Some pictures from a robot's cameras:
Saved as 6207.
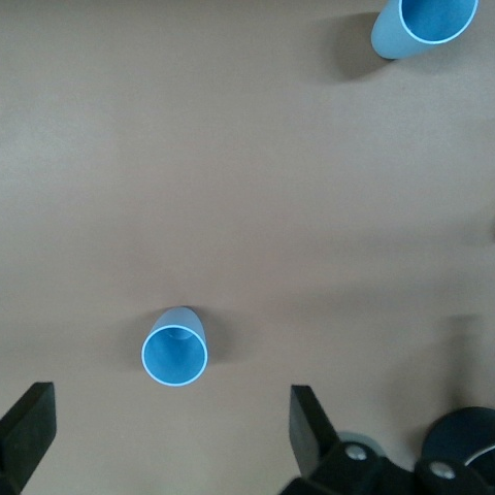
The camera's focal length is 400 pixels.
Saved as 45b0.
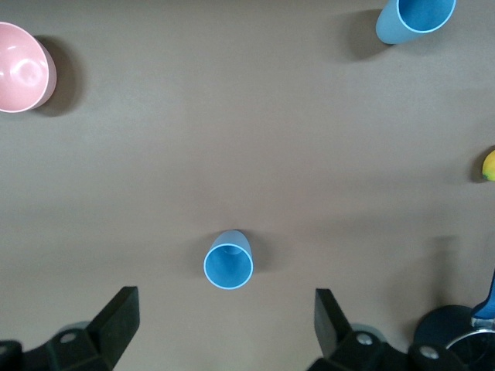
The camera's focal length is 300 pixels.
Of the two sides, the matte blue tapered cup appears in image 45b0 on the right.
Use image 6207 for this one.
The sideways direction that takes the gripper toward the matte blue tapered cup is right.
